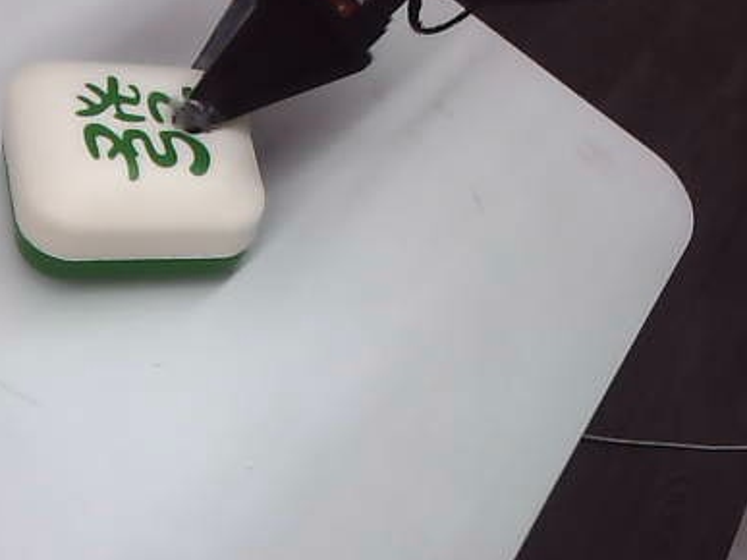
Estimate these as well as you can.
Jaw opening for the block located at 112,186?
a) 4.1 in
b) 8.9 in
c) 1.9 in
a

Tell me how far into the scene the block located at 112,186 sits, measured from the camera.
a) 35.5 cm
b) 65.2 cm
a

